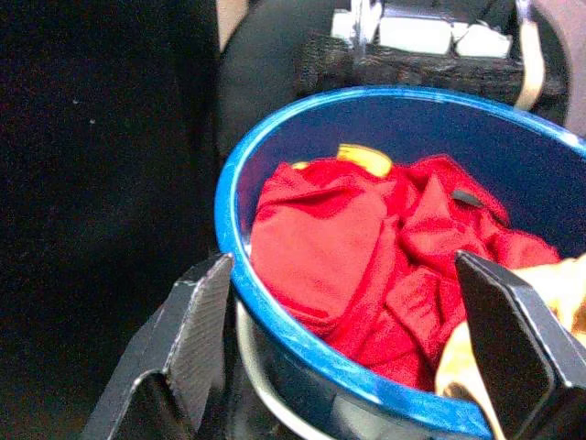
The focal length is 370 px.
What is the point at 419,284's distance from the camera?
0.846 ft

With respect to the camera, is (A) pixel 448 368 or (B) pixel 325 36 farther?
(B) pixel 325 36

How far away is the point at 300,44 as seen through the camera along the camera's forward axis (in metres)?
0.396

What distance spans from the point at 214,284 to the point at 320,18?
377mm

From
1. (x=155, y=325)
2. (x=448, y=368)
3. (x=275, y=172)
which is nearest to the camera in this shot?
(x=155, y=325)

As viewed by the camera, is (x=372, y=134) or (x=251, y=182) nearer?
(x=251, y=182)

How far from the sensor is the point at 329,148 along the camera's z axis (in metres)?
0.369

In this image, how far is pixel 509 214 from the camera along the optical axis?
372 mm

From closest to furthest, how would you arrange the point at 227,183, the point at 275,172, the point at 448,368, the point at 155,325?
the point at 155,325, the point at 448,368, the point at 227,183, the point at 275,172

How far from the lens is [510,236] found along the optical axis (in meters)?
0.297

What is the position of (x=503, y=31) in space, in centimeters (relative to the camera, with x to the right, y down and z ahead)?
(22.3, -19.9, 40.4)

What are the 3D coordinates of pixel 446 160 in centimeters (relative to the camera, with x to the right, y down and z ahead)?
(15.4, -5.7, 38.6)

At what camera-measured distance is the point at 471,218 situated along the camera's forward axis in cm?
33.3

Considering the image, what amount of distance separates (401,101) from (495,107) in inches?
3.44

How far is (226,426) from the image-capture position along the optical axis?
1.329ft

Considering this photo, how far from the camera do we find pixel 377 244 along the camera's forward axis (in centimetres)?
27.4

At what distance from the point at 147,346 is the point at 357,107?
32.6 cm

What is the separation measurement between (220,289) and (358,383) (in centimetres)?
8.3

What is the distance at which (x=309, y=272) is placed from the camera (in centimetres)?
24.7

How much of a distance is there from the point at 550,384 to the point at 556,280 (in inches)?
7.05

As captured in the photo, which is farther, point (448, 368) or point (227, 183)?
point (227, 183)

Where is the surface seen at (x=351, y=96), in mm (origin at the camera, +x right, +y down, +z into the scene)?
(51, -112, 352)

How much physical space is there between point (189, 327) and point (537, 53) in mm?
432
